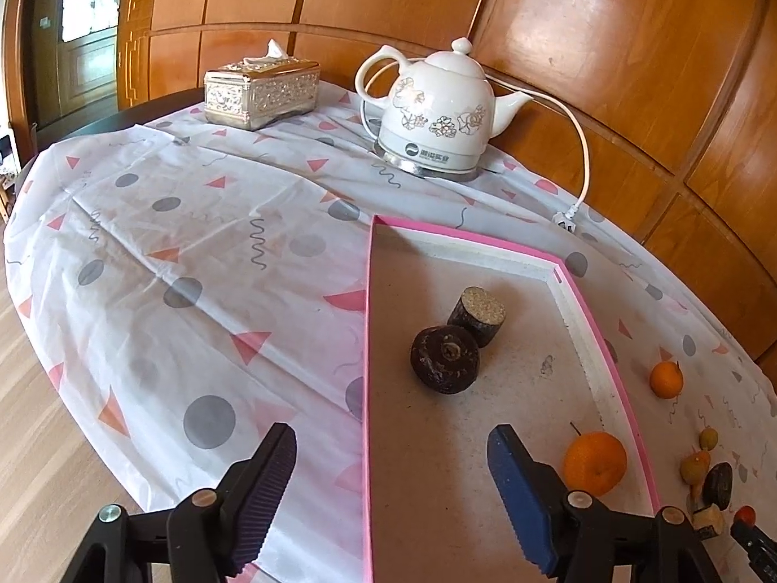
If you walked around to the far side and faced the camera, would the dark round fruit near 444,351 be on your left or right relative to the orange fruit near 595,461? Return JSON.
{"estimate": "right"}

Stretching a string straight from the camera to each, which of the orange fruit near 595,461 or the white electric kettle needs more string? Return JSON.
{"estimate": "the white electric kettle"}

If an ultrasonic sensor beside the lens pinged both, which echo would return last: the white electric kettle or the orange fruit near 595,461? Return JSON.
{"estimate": "the white electric kettle"}

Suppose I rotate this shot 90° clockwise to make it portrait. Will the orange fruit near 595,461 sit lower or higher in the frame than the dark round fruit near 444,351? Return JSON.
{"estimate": "lower"}

